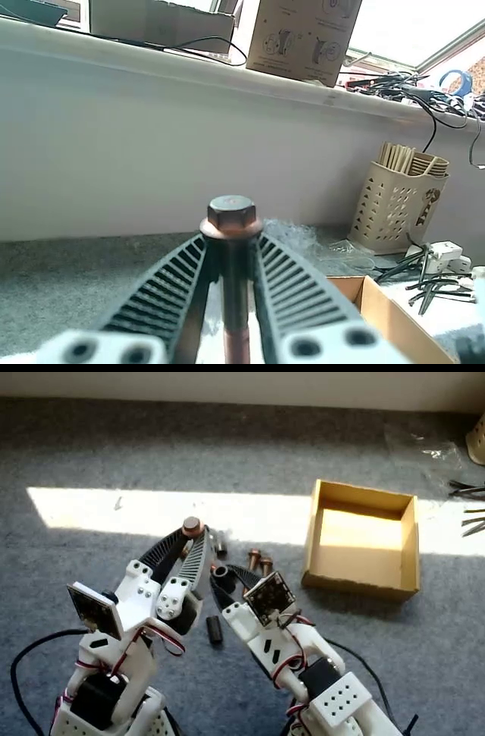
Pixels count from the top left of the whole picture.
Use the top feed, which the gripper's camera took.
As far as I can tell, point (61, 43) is 38 cm from the camera.
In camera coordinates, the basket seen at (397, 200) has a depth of 60 cm.
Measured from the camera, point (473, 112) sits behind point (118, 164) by 32 cm.
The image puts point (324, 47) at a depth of 59 cm.
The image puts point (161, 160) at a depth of 50 cm.
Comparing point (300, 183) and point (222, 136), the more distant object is point (300, 183).
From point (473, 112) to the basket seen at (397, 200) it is 38 cm.
